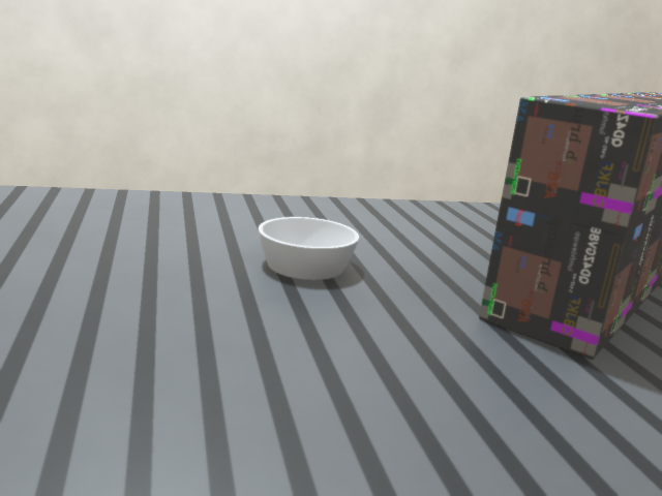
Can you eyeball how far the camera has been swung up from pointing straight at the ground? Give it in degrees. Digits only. 72
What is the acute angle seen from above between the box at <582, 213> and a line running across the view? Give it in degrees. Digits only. 52
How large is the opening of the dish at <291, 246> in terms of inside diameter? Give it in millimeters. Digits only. 51
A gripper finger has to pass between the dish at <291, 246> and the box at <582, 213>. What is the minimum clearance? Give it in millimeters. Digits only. 73
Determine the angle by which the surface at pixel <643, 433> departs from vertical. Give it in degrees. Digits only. 90
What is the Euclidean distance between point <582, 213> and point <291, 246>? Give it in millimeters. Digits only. 137
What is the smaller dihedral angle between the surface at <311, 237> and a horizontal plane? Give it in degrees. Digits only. 71
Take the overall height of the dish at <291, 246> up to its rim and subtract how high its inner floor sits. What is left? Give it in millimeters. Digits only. 17
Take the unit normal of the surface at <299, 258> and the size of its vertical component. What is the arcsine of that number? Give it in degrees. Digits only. 17
